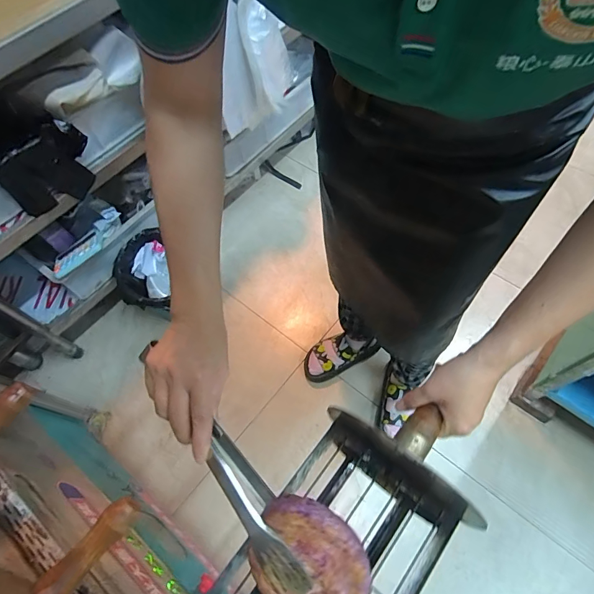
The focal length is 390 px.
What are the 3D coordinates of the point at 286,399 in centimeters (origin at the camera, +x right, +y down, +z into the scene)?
(-3.1, 29.8, 111.5)

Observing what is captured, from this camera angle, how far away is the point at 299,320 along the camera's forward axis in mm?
1233

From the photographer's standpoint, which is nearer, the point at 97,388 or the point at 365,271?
the point at 365,271

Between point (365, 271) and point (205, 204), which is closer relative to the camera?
point (205, 204)

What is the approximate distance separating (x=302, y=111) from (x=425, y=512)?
131.2cm

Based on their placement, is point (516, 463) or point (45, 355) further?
point (45, 355)

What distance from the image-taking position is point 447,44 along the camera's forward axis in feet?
0.778

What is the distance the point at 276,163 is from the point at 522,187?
116.9cm

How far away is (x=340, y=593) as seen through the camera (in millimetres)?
316

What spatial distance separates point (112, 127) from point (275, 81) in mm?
449

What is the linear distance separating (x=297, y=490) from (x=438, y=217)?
0.414 metres

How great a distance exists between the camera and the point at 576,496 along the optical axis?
3.276 ft

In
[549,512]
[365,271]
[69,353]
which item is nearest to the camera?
[365,271]

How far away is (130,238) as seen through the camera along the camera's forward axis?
1.110 metres

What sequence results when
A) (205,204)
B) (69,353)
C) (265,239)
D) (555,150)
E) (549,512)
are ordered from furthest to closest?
(265,239) > (69,353) > (549,512) > (555,150) > (205,204)

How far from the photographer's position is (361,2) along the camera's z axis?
237 mm

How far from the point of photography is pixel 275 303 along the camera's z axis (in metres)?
1.271

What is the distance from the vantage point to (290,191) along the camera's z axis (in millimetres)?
1483

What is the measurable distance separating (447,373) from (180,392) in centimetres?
26.8

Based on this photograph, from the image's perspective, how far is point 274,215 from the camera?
145.0 centimetres

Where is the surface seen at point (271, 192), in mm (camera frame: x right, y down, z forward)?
(-95, -396, 1490)

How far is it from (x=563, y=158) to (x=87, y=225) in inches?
42.89

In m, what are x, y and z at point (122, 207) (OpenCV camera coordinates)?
(-0.497, -0.255, 1.118)
